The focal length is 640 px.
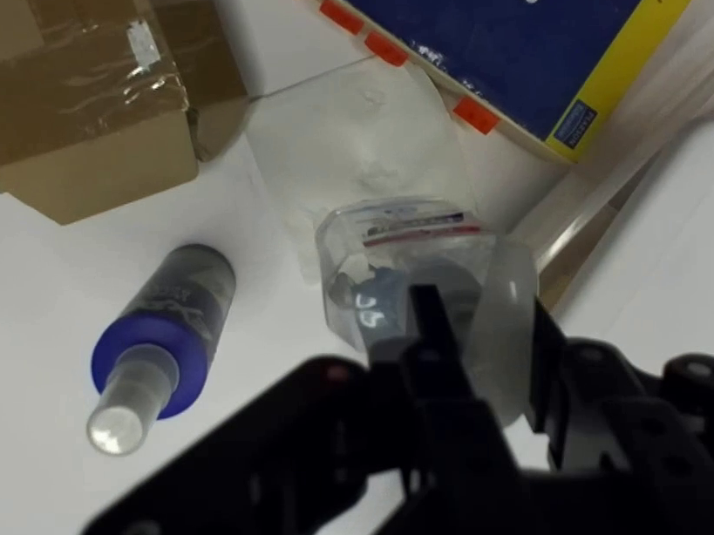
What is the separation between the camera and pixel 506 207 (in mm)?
421

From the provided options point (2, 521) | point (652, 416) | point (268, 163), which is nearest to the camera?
point (652, 416)

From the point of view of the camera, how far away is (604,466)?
0.098 meters

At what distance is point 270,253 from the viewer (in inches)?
16.40

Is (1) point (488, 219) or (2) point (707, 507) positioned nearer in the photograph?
(2) point (707, 507)

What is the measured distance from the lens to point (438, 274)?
17.0 cm

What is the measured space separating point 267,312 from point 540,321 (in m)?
0.300

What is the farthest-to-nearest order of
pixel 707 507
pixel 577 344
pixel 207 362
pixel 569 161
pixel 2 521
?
pixel 2 521 > pixel 569 161 > pixel 207 362 > pixel 577 344 > pixel 707 507

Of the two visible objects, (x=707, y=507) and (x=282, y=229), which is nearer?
(x=707, y=507)

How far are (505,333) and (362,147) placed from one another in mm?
270

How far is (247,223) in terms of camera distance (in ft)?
1.346

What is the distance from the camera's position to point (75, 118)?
0.328 meters

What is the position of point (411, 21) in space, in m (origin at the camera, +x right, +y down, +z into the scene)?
(0.030, -0.135, 0.349)

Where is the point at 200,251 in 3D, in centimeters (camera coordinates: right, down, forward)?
(-9.7, -1.0, 39.8)

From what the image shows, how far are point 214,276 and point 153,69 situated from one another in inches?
4.59

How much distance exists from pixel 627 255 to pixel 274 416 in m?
0.245

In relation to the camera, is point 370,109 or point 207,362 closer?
point 207,362

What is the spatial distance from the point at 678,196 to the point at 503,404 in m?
0.197

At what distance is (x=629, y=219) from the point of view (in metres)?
0.303

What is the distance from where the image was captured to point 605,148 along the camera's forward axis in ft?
1.286

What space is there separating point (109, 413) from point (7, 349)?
238 mm

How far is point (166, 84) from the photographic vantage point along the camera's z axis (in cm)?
32.6

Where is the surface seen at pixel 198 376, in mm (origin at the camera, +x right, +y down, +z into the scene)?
(-71, 49, 284)
